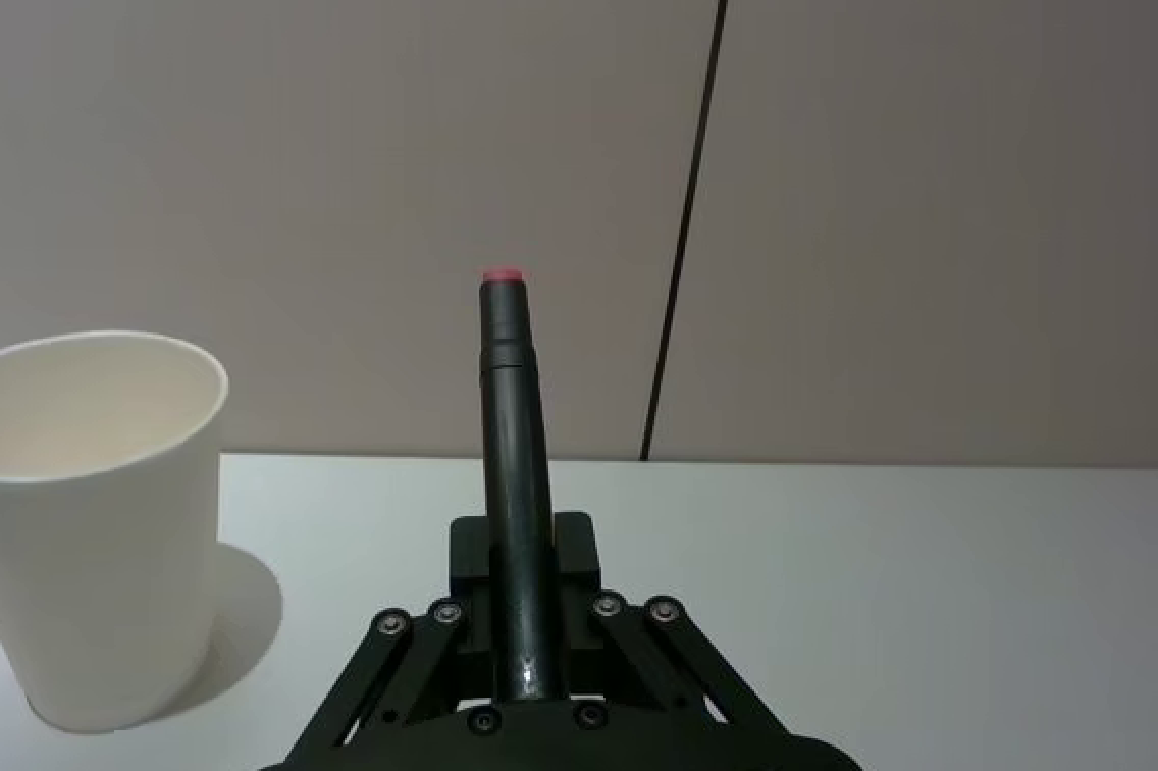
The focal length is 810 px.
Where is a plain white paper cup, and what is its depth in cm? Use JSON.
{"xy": [80, 533], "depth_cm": 22.7}
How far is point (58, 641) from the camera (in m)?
0.248
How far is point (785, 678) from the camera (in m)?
0.319
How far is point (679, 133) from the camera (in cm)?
36.4
